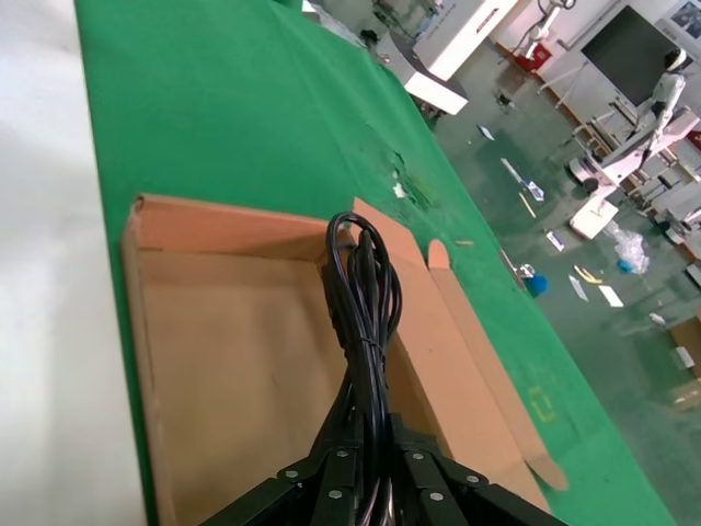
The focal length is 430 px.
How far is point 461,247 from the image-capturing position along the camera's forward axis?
2.029 ft

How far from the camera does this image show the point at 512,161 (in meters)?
3.77

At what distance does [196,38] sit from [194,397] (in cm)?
45.5

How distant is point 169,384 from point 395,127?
1.905ft

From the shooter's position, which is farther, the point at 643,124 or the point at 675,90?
the point at 643,124

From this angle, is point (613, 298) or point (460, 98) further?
point (613, 298)

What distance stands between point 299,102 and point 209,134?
18.7 centimetres

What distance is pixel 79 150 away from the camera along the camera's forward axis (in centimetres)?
32.7

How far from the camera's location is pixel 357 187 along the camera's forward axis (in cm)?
54.5

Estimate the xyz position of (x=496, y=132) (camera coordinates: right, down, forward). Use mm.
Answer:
(1358, -1265, 4035)

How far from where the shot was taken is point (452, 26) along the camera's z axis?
2.64 metres

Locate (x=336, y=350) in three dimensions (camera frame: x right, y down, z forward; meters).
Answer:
(-0.014, 0.072, 0.369)

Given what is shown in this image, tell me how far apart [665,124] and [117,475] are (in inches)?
211.69

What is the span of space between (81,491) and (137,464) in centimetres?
2.7

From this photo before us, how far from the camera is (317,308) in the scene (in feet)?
1.25

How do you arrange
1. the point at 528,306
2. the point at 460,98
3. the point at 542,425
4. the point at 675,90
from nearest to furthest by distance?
the point at 542,425 → the point at 528,306 → the point at 460,98 → the point at 675,90

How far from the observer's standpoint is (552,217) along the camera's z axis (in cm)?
350.6

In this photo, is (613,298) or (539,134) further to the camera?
(539,134)

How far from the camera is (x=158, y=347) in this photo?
10.79 inches

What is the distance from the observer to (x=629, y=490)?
0.51m

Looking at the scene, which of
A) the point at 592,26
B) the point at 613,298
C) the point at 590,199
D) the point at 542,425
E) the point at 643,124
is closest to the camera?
the point at 542,425

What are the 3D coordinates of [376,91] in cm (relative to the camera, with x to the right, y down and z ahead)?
(4.2, -31.0, 76.1)

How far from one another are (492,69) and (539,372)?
19.524ft
